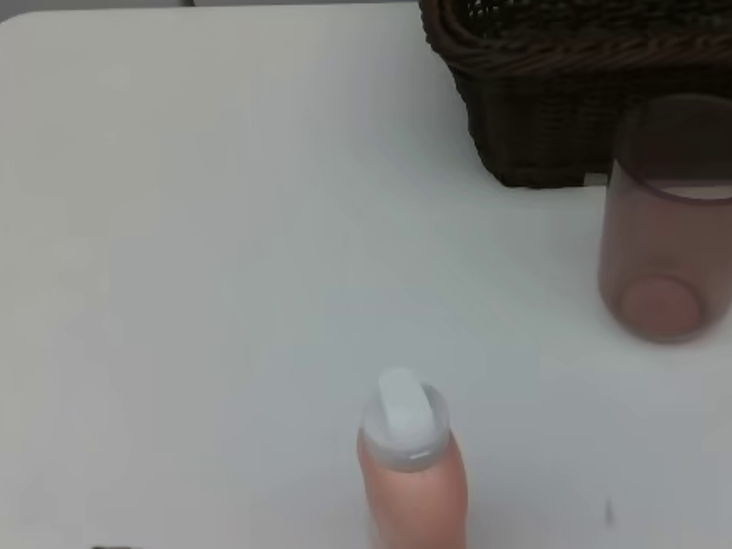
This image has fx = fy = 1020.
Q1. From this vantage point, how far off is the spot at (616, 391)? In metres, please. Return JSON.
A1. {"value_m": 0.447}

Q2. From this vantage point, how far off is the spot at (551, 379)? In metres, please. Return JSON.
A2. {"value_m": 0.454}

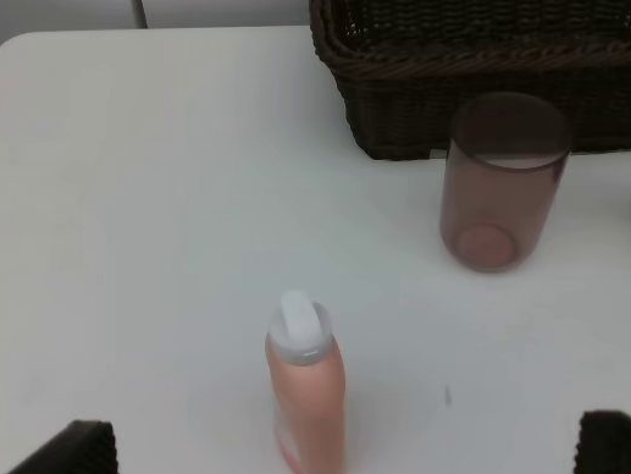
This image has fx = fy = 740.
Q3. From this vantage point, how far off is the spot at (149, 248)? In metres, please. Return JSON.
A3. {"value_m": 0.492}

Q4. From this vantage point, how far off is the spot at (510, 459)? In metres, please. Return JSON.
A4. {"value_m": 0.386}

